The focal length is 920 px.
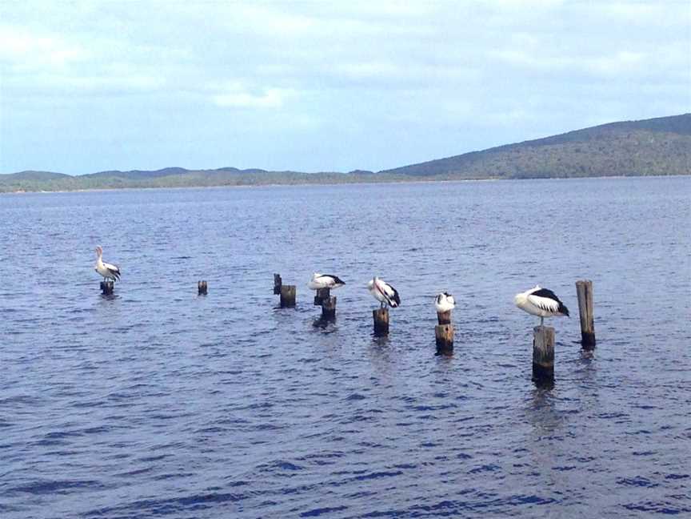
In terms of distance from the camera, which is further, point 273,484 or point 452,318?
point 452,318

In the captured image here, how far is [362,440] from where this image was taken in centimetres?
1616

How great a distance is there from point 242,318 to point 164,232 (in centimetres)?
5149

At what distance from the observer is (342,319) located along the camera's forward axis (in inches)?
1102

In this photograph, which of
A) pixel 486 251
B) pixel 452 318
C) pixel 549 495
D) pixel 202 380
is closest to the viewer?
pixel 549 495

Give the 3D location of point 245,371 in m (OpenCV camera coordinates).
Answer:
(-2.32, 2.60, 21.34)

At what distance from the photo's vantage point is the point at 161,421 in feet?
57.1

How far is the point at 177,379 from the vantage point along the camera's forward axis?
2062 centimetres

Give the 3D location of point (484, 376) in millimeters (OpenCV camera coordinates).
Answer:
(3025, 2554, 19969)

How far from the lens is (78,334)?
26734 mm

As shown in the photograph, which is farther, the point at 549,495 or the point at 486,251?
the point at 486,251

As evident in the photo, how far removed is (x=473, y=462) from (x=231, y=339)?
38.3 feet

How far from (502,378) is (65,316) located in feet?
53.6

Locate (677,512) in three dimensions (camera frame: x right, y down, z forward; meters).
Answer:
(4.70, 3.58, 13.00)

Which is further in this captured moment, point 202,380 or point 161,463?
point 202,380

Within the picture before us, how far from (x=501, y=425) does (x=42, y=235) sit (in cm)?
6954

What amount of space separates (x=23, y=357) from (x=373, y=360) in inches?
354

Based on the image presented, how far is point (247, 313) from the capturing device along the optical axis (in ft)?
97.0

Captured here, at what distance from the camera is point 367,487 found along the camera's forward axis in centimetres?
1408

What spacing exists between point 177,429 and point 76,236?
63259 millimetres

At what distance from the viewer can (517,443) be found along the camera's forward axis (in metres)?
15.8

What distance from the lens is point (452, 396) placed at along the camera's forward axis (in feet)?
61.0

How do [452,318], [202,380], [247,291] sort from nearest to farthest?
1. [202,380]
2. [452,318]
3. [247,291]
